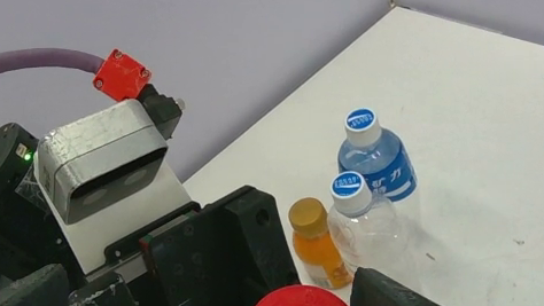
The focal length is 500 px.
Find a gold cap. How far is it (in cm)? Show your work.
Position in the image: (308, 212)
Opposite edges: (308, 197), (308, 237)
Apparent size = 237 - 197 = 40 px
Real size ≈ 4.5 cm
Distance from the camera = focal length * real size / apparent size = 500 * 4.5 / 40 = 56.2 cm
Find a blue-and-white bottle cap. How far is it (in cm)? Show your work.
Position in the image: (351, 191)
Opposite edges: (346, 172), (356, 214)
Apparent size = sqrt((356 - 346)^2 + (214 - 172)^2) = 43 px
Real size ≈ 3.6 cm
Distance from the camera = focal length * real size / apparent size = 500 * 3.6 / 43 = 41.9 cm
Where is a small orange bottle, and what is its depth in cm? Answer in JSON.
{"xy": [313, 246], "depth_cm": 54.9}
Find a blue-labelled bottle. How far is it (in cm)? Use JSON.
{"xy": [372, 155], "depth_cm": 47.5}
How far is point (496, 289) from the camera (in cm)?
52.1
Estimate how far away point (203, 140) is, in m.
0.858
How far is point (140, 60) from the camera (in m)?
0.726
